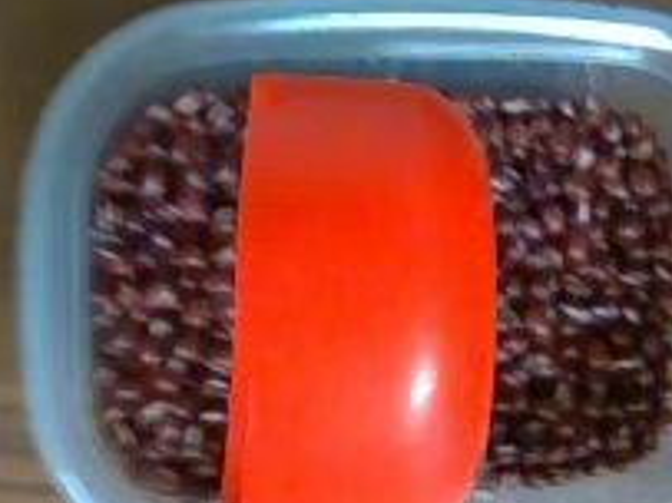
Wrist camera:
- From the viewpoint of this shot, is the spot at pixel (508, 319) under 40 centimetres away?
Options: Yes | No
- Yes
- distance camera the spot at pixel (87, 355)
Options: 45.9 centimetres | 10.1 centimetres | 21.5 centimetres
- 21.5 centimetres
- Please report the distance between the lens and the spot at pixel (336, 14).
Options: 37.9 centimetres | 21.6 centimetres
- 21.6 centimetres
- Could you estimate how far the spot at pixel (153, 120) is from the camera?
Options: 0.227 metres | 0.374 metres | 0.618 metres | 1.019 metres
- 0.227 metres
